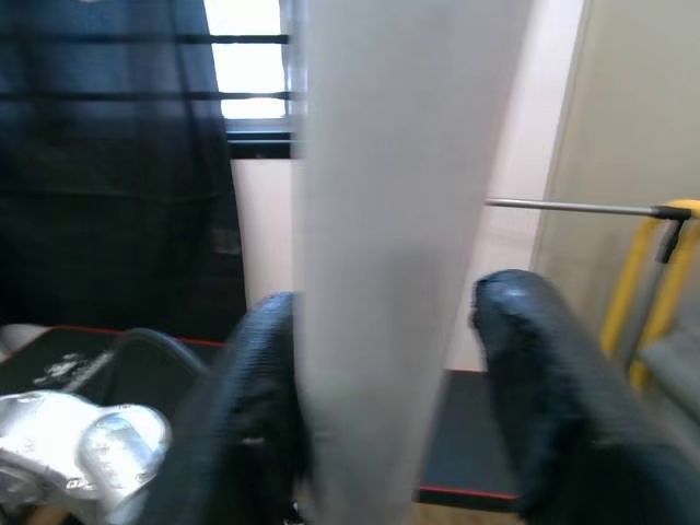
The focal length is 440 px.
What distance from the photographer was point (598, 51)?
2.910 ft

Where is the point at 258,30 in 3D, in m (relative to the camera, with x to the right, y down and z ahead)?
(-0.191, -0.460, 0.901)

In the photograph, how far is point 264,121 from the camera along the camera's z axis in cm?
97.3

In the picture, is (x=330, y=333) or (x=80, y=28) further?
(x=80, y=28)

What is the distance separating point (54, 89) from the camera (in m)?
0.887

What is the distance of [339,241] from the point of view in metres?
0.060

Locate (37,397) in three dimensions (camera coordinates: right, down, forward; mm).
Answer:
(-235, 106, 328)

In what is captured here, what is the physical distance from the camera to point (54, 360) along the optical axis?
35.45 inches

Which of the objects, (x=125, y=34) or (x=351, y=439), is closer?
(x=351, y=439)

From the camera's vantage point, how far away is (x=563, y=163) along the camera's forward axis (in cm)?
97.1

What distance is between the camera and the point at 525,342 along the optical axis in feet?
0.223

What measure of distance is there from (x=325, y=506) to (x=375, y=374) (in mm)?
34

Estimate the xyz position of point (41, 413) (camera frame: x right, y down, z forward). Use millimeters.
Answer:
(-223, 114, 315)

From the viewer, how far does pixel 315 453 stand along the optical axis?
0.074 metres

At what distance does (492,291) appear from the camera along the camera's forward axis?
0.256 ft

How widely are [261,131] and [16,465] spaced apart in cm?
78.1

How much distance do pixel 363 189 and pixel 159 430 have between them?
302 mm

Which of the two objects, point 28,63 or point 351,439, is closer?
point 351,439

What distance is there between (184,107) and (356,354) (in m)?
0.977

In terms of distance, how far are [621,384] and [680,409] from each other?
1.132 m

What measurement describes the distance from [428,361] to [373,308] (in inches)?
0.60
